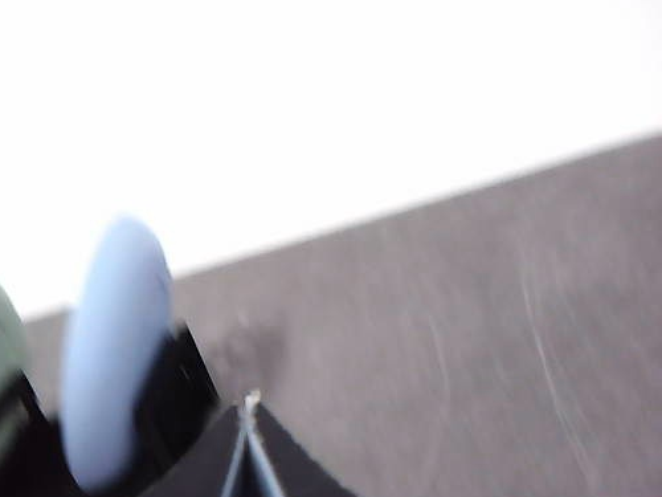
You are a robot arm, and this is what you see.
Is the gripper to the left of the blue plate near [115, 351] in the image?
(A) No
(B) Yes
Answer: (A) No
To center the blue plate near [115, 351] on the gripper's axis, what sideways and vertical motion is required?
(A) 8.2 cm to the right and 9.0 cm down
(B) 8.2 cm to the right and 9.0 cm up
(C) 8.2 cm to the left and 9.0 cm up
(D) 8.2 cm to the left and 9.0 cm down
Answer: (D) 8.2 cm to the left and 9.0 cm down
